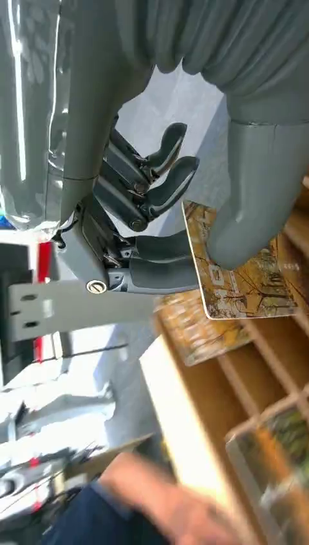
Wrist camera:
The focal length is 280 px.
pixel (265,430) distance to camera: 5.4 in
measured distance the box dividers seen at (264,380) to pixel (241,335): 1.1 in
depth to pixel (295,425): 5.4 in
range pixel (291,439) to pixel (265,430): 0.5 in
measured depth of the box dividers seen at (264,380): 6.2 in
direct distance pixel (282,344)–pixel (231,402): 1.9 in
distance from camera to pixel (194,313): 7.0 in
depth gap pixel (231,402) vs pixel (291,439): 1.4 in
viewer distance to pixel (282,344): 6.0 in
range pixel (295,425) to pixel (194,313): 3.1 in
